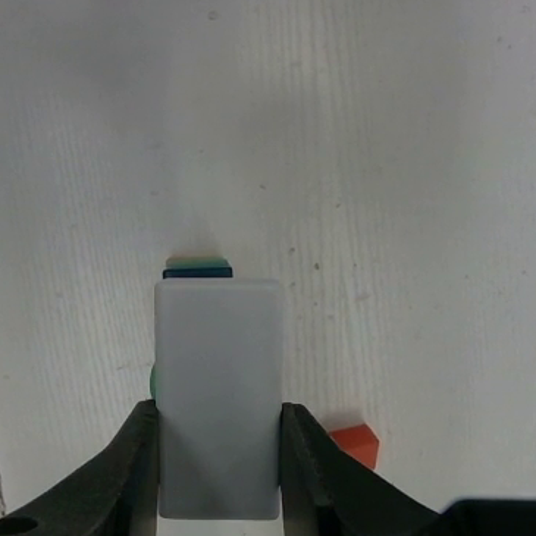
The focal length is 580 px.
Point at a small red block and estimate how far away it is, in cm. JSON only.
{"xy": [359, 442], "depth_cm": 29.7}
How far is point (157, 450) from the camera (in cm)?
10.6
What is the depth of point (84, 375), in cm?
30.9
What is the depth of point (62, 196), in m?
0.29
